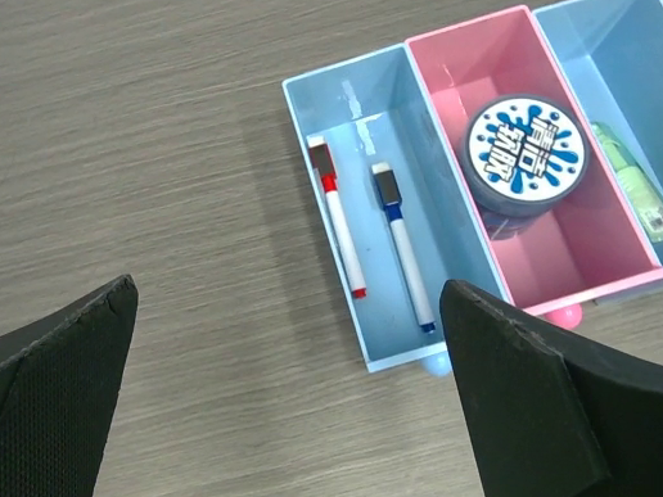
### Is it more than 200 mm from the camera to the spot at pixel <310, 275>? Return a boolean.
True

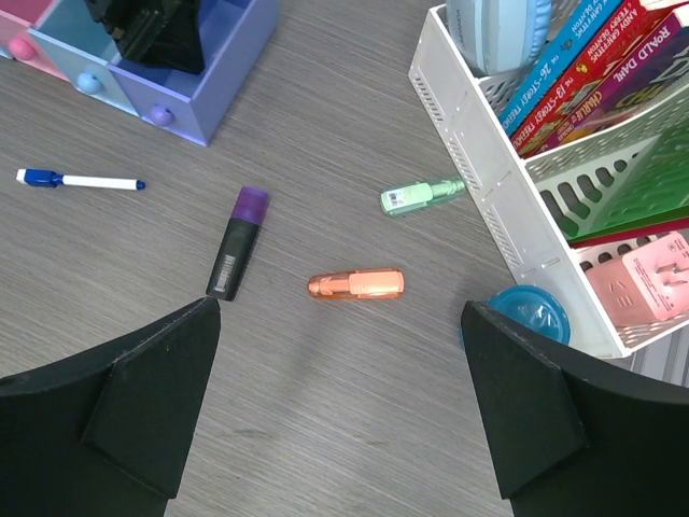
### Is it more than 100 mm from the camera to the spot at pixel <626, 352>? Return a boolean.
True

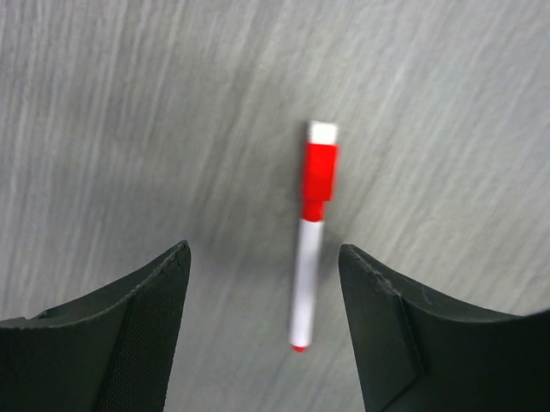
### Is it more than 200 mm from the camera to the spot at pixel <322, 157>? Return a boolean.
False

